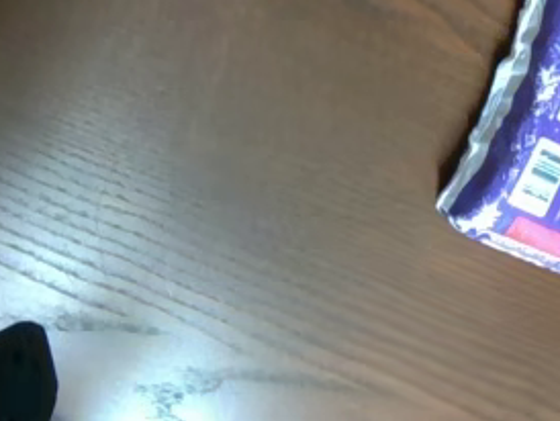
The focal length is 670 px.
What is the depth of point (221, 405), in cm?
33.4
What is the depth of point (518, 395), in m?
0.37
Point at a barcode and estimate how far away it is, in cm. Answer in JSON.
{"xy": [540, 180], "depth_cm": 29.6}
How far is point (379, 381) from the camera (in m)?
0.35
